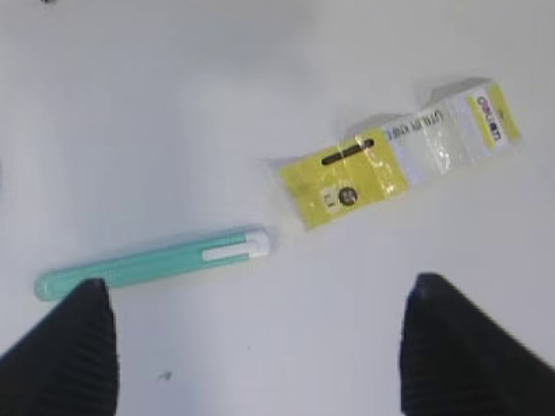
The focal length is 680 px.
If you measured straight from pixel (70, 97) to pixel (448, 56) with a ruler, what would you get? 22 centimeters
Using depth, how far is pixel (144, 251) from pixel (474, 7)? 24 centimeters
How far away from the viewer does pixel (70, 97) sit? 38 centimeters
How far is pixel (523, 221) from where the picture was taken? 40 centimeters
What depth does the camera see pixel (474, 7) at? 40 centimeters
